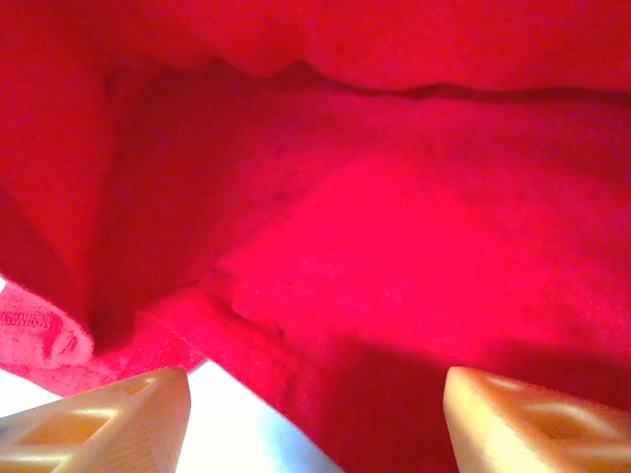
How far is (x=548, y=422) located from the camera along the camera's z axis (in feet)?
0.235

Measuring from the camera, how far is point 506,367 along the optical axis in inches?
4.30

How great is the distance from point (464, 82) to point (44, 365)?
198 mm

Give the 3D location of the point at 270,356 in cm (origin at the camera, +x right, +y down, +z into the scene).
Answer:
(-1.5, 3.9, 13.1)

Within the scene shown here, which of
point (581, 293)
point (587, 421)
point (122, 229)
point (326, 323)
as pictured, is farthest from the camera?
point (122, 229)

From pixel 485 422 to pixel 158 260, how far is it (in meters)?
0.133

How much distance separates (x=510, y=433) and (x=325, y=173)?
115 millimetres

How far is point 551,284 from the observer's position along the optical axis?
0.378 ft

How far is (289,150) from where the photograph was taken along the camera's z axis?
0.167 meters

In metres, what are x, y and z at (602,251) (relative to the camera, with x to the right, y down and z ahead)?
(0.086, 0.003, 0.115)

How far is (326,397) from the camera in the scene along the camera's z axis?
121 mm

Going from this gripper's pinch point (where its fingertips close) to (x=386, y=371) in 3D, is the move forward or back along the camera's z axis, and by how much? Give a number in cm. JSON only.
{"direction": "forward", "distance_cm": 2.7}

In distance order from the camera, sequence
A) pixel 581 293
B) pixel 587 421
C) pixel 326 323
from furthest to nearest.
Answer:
pixel 326 323, pixel 581 293, pixel 587 421

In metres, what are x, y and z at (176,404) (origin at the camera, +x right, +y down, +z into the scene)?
(-0.031, 0.037, 0.086)

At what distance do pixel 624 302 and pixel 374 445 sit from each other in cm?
8.1

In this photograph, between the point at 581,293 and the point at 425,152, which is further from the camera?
the point at 425,152

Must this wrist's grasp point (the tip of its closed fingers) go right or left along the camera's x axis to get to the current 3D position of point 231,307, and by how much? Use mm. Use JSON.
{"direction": "left", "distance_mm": 32}

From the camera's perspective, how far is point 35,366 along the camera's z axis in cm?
15.8

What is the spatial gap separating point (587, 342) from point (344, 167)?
3.94 inches

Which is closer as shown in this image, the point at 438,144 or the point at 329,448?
the point at 329,448

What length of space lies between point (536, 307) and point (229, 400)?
4.10 inches

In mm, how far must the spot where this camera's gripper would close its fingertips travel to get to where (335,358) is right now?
34

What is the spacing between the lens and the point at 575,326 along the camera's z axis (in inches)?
4.26

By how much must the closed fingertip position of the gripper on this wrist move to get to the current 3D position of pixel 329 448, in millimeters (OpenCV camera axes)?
(4, 26, 21)

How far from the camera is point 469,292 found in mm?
123

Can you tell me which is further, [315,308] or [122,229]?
[122,229]

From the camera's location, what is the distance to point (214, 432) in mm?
131
